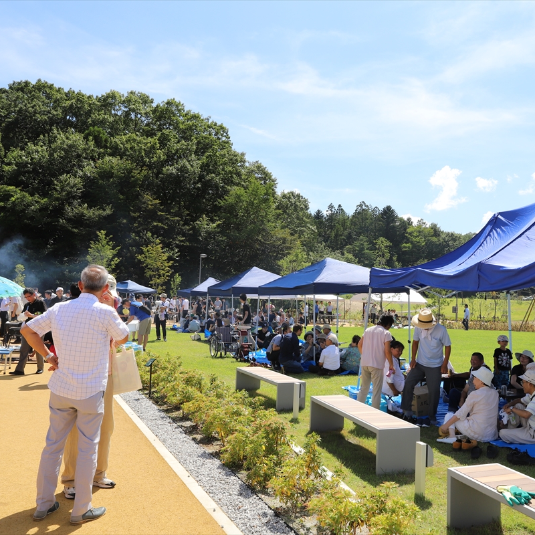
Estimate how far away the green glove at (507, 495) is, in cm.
363.7
